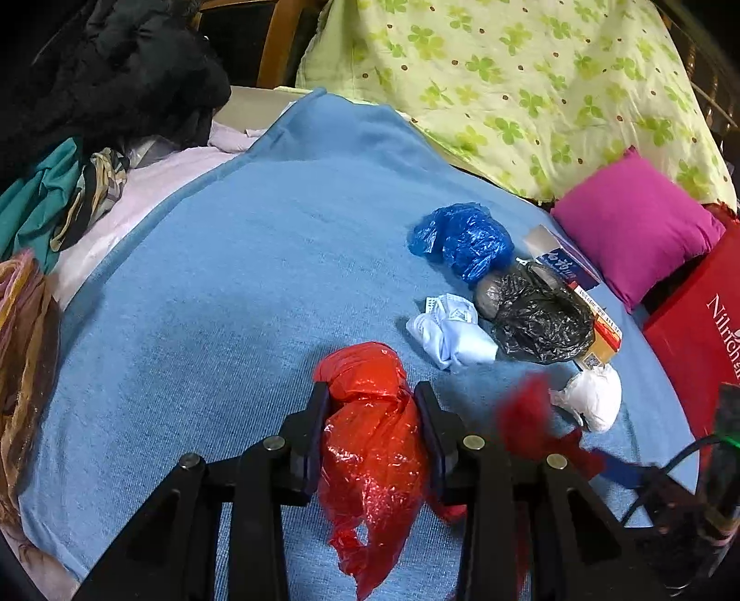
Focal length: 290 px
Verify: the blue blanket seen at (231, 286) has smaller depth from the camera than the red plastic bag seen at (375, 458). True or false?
false
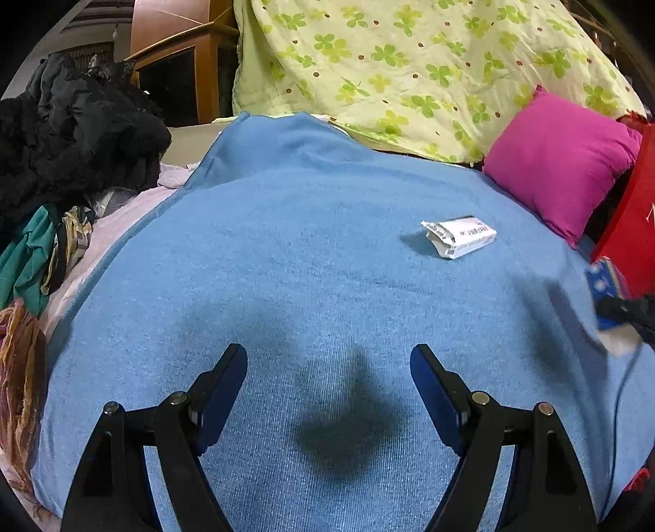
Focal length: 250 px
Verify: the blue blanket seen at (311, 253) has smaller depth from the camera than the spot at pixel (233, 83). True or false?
true
